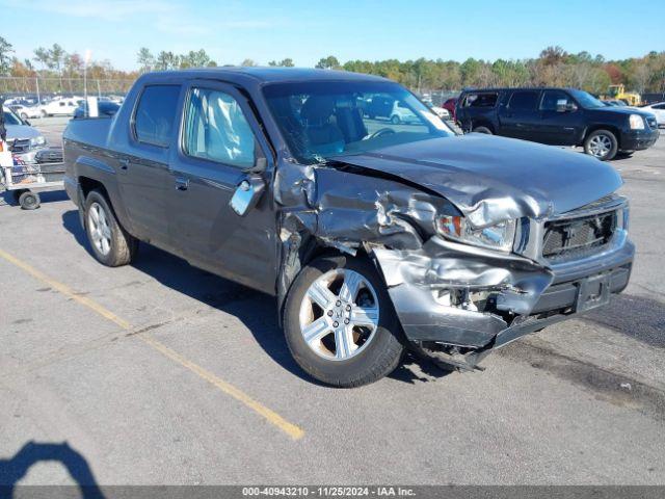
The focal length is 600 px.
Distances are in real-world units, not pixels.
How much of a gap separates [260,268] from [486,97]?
50.7ft

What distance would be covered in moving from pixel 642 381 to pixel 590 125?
534 inches

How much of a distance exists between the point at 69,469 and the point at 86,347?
60.2 inches

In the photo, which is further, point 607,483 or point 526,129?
point 526,129

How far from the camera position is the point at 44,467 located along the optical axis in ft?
9.99

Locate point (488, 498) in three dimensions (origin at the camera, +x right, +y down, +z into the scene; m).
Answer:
(0.71, 1.14, 2.75)

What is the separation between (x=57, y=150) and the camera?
1021 centimetres

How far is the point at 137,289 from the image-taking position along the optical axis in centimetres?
568

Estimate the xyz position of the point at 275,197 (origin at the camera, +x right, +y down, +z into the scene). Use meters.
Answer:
(-0.36, -0.34, 3.88)

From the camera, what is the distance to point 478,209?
3.12 meters

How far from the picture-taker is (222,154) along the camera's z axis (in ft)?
14.5

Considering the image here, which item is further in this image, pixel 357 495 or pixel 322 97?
pixel 322 97

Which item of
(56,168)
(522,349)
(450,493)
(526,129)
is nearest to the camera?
(450,493)

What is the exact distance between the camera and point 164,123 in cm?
507

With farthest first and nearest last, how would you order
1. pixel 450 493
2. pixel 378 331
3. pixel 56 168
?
pixel 56 168
pixel 378 331
pixel 450 493

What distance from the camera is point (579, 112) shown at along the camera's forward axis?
15.9 meters

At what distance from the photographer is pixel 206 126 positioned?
15.1 ft

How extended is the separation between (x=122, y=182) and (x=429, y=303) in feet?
11.7

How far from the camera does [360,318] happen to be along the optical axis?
3531 mm

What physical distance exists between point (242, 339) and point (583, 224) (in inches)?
98.2

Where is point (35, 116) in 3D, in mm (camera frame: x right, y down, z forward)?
(-20195, -9019, 41000)

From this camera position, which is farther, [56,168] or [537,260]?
[56,168]

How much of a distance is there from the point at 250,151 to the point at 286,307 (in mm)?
1129
